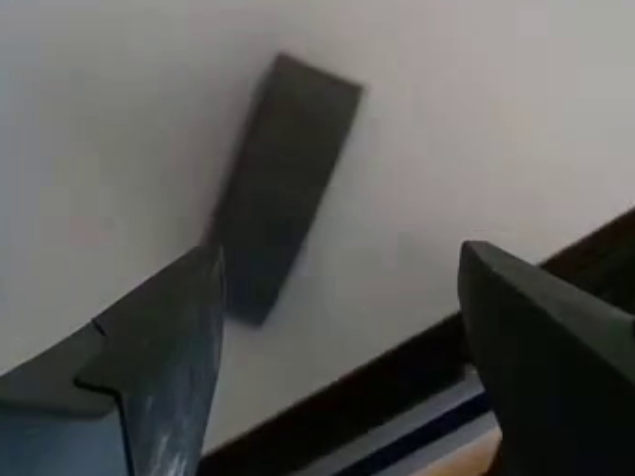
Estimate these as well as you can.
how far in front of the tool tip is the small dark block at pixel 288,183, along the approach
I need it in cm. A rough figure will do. about 3 cm
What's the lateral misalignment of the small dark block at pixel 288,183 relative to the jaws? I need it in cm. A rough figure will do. left: 1 cm
